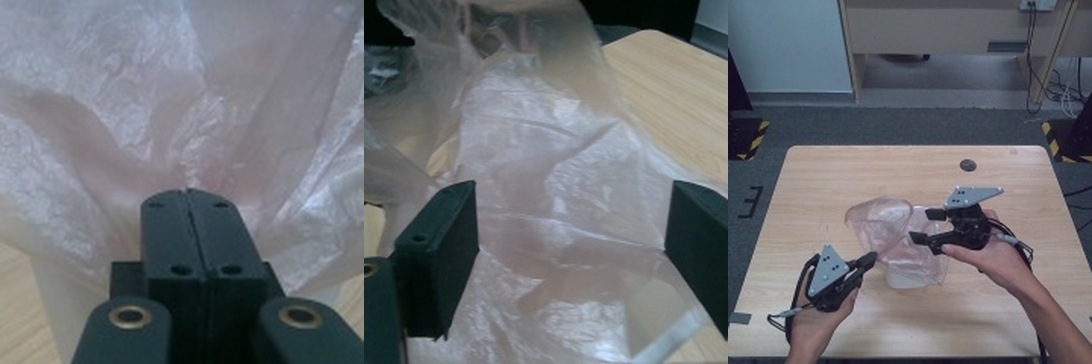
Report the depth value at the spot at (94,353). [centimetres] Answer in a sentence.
It's roughly 6.3cm from the lens.
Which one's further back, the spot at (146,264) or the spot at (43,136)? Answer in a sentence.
I think the spot at (43,136).
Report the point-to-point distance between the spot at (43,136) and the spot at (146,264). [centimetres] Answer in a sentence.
It's about 5.6cm.
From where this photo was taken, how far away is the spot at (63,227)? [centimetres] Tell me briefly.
12.0cm or so.
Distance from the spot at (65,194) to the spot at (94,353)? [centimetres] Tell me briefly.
Best guess: 6.3cm.
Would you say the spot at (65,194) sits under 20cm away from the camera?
yes
